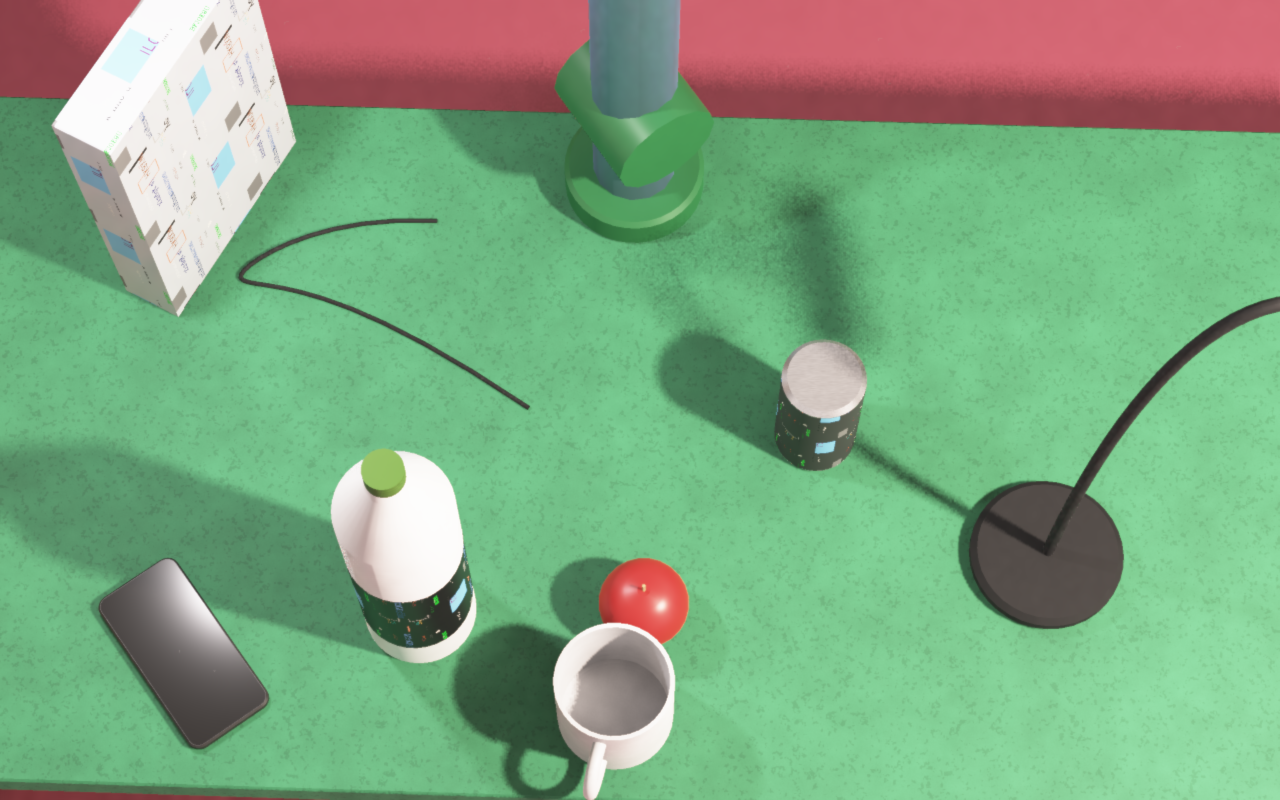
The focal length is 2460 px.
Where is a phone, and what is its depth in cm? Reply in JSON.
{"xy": [183, 653], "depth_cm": 193.0}
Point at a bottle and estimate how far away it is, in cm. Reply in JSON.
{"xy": [405, 554], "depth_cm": 171.4}
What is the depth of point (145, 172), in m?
1.86
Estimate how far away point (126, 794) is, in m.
2.60
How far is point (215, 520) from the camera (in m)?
1.98
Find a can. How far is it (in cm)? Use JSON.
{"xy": [819, 404], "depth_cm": 188.7}
